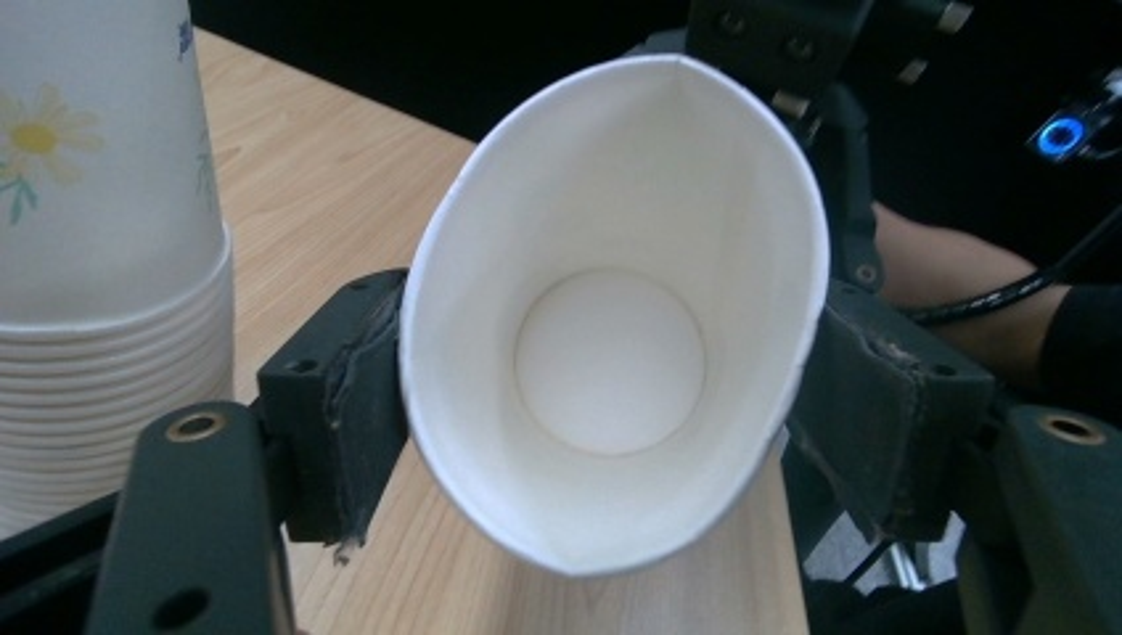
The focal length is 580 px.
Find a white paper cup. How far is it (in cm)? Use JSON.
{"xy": [617, 284], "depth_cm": 14.6}
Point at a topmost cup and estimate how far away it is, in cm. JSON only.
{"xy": [109, 218], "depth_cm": 12.0}
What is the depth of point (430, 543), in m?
0.22
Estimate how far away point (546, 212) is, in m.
0.12
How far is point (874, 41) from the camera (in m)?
0.19
